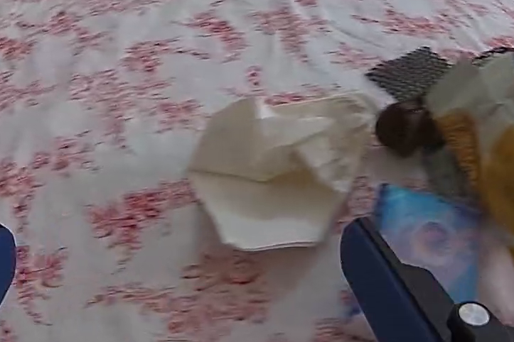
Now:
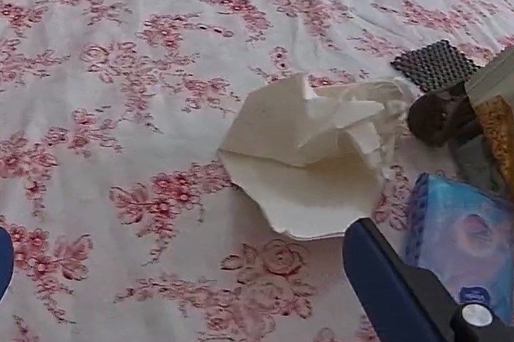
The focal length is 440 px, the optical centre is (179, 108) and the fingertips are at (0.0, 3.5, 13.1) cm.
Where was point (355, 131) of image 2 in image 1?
[305, 147]
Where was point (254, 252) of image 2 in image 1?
[213, 262]
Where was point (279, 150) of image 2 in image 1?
[240, 167]
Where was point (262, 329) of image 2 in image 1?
[217, 333]
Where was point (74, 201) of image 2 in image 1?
[53, 218]
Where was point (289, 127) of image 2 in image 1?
[244, 145]
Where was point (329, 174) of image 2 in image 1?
[289, 187]
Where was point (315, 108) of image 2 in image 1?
[269, 126]
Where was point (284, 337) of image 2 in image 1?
[237, 340]
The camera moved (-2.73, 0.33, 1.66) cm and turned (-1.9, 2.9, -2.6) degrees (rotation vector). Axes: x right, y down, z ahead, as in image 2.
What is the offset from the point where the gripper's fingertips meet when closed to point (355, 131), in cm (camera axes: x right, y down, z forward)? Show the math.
Same point in image 1: (305, 147)
Lens distortion: too large to triangulate
Estimated depth ≈ 16.6 cm
Right of the camera ≈ 7.0 cm
Down from the camera ≈ 0.9 cm
Offset = (right, down, depth) − fingertips = (7.0, 0.9, 16.6) − (0.0, 3.5, 13.1) = (7.0, -2.6, 3.5) cm
Between the fingers? no
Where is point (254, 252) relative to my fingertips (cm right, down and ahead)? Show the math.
Same point in image 1: (213, 262)
Lens distortion: small
With the camera's turn undone = (213, 262) rotated by (1.9, -2.9, 2.6) degrees = (184, 246)
Parallax in x = 184 − 254 = -70 px
Pixels from centre = 184 − 179 = 5 px
Depth = (focal length × move right − pixels from centre × move ahead) / parallax = (440 × (-2.73) − 5 × 1.66) / (-70) = (-1201.2 − 8.3) / (-70) = -1209.5 / (-70) = 17.3 cm
Right of the camera ≈ 3.1 cm
Down from the camera ≈ 6.0 cm
Offset = (right, down, depth) − fingertips = (3.1, 6.0, 17.3) − (0.0, 3.5, 13.1) = (3.1, 2.5, 4.2) cm
Between the fingers? no
